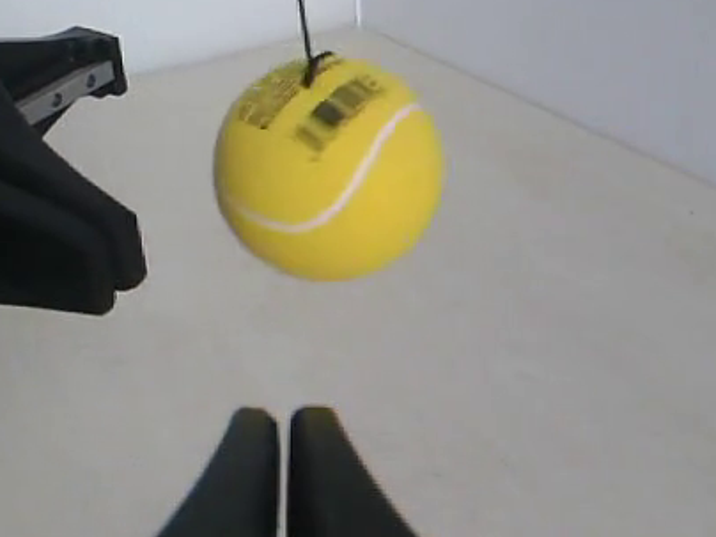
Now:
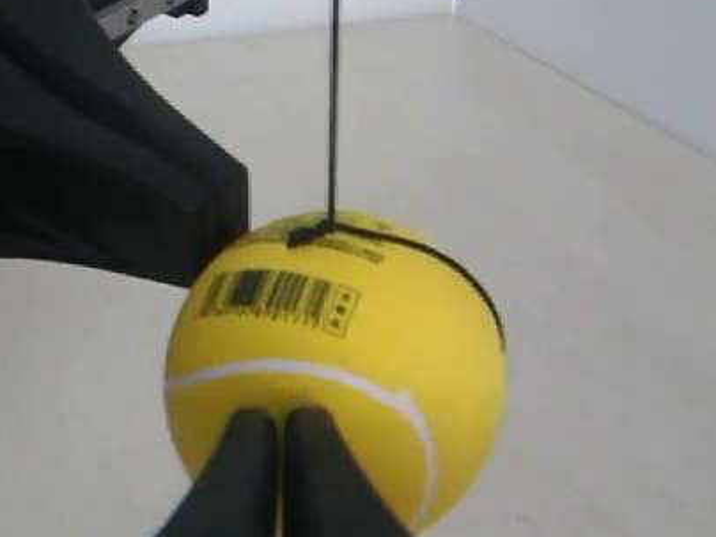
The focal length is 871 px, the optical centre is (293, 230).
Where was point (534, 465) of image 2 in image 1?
[448, 433]
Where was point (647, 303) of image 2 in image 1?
[549, 279]
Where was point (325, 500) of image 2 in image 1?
on the gripper
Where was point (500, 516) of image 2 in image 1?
[419, 481]
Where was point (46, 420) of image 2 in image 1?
[12, 451]
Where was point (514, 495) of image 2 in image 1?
[432, 461]
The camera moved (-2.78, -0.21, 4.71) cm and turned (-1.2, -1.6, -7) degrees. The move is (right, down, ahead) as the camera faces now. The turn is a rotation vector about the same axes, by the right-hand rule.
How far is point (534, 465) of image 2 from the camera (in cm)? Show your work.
In image 1: (448, 433)
Lens distortion: small
With the camera's turn undone = (448, 433) rotated by (1.2, 1.6, 7) degrees = (447, 434)
Shift in x = 447 - 534 = -87 px
Pixels from centre = 447 - 293 = 154 px
Depth = (focal length · move right - pixels from centre · move ahead) / shift = (871 · (-2.78) - 154 · 4.71) / (-87) = (-2421.38 - 725.34) / (-87) = -3146.72 / (-87) = 36.2 cm
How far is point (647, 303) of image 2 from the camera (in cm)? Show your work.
In image 1: (549, 279)
Lens distortion: small
With the camera's turn undone = (549, 279) rotated by (1.2, 1.6, 7) degrees = (568, 294)
Shift in x = 568 - 647 = -79 px
Pixels from centre = 568 - 293 = 275 px
Depth = (focal length · move right - pixels from centre · move ahead) / shift = (871 · (-2.78) - 275 · 4.71) / (-79) = (-2421.38 - 1295.25) / (-79) = -3716.63 / (-79) = 47.0 cm
